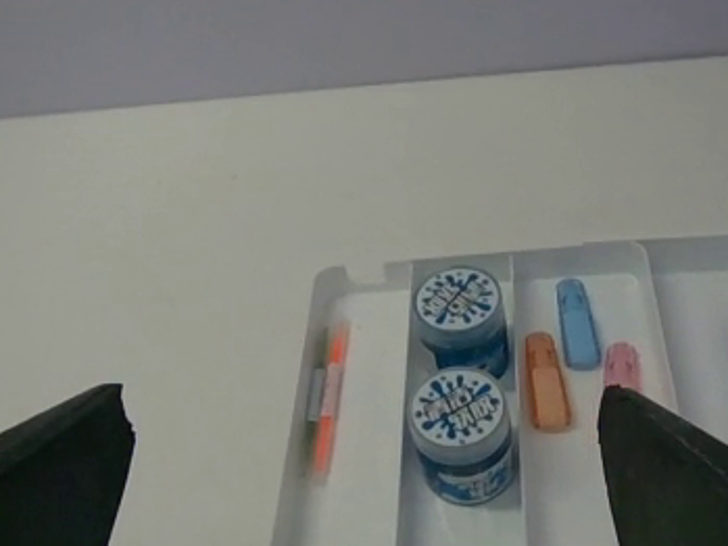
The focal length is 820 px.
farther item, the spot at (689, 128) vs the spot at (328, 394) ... the spot at (689, 128)
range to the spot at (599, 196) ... 28 inches
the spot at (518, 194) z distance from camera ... 29 inches
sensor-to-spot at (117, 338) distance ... 28 inches
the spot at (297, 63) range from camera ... 36 inches
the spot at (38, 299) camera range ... 30 inches
